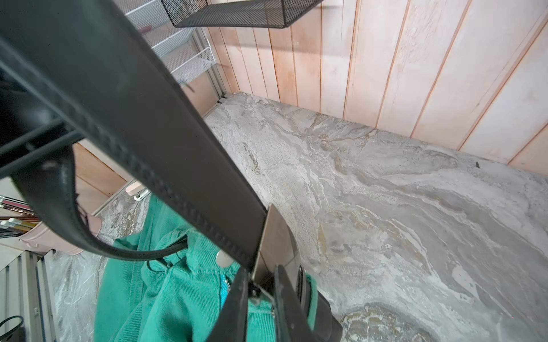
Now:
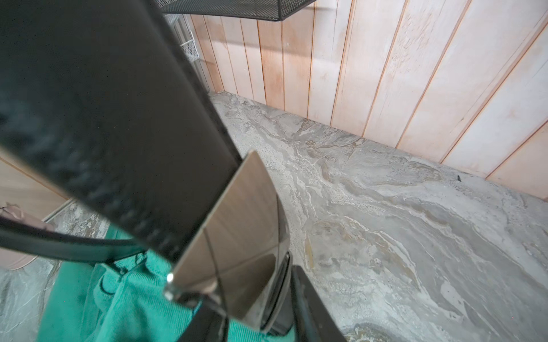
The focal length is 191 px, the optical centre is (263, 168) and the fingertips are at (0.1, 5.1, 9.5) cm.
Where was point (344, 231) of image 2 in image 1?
[356, 219]
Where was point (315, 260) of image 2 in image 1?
[327, 246]
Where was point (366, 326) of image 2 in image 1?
[375, 305]
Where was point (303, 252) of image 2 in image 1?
[316, 238]
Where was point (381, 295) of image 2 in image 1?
[391, 278]
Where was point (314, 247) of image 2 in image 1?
[327, 234]
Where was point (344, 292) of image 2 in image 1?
[355, 274]
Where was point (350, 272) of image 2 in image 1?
[361, 257]
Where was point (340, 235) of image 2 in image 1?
[352, 223]
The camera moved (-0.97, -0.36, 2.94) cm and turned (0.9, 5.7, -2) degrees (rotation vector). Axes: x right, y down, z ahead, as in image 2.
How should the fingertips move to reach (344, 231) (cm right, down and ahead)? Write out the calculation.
Match in image 1: (356, 219)
Lens distortion: small
Without the rotation = (356, 219) rotated by (-0.9, -5.7, 2) degrees = (332, 223)
Shift in x = 332 - 344 = -12 px
Pixels from centre = 332 - 263 = 69 px
Depth = (focal length · move right - pixels from centre · move ahead) / shift = (191 · (-0.97) - 69 · 2.94) / (-12) = (-185.27 - 202.86) / (-12) = -388.13 / (-12) = 32.3 cm
Right of the camera ≈ 13.7 cm
Down from the camera ≈ 9.9 cm
From the fingertips = (right, down, depth) - fingertips = (13.7, 9.9, 32.3) - (0.1, 5.1, 9.5) = (13.6, 4.8, 22.8) cm
If I closed now, would that point be between the fingertips? no
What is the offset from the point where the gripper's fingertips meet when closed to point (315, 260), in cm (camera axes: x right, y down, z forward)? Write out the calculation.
Match in image 1: (327, 246)
Lens distortion: small, but non-square pixels can throw off triangulation
Depth ≈ 30.3 cm
Right of the camera ≈ 8.3 cm
Down from the camera ≈ 13.6 cm
From the fingertips = (right, down, depth) - fingertips = (8.3, 13.6, 30.3) - (0.1, 5.1, 9.5) = (8.2, 8.5, 20.8) cm
If I closed now, would that point be between the fingertips? no
